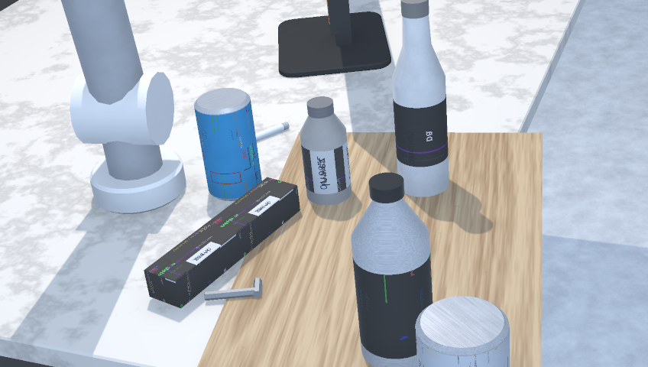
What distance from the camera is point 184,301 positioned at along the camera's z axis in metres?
1.050

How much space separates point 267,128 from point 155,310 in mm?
404

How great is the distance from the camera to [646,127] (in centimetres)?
299.8

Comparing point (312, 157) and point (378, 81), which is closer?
point (312, 157)

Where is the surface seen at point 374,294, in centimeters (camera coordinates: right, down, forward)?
(4.4, 9.7, 89.7)

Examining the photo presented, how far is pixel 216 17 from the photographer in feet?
5.831

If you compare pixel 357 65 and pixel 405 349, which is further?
pixel 357 65

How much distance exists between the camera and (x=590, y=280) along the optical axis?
238.7 centimetres

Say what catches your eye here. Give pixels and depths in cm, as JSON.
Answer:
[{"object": "hex key", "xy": [236, 292], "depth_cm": 105.2}, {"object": "monitor", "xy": [332, 53], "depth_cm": 156.8}]

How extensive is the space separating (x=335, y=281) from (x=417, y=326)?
0.838 ft

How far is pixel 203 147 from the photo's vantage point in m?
1.206

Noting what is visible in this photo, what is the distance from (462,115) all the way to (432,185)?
0.214 metres

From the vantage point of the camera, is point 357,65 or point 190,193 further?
point 357,65

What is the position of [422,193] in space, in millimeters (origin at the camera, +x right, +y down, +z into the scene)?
(115, 12, 1192)

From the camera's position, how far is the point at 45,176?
133.0cm

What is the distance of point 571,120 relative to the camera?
3.078 metres

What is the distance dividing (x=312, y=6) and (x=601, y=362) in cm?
97.4

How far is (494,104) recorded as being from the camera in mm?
1390
